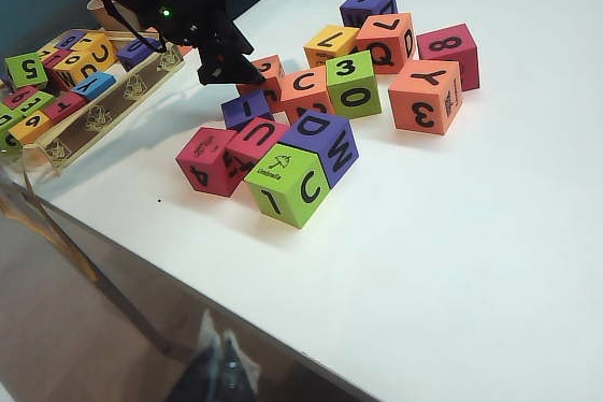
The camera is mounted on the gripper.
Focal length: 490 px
the purple block at (x=321, y=133) horizontal side vs hand: Right.
finger-to-lime-green cube at (x=288, y=185) gap: 33 centimetres.
fingertips to the purple block at (x=321, y=133) along approach axis: 34 centimetres.
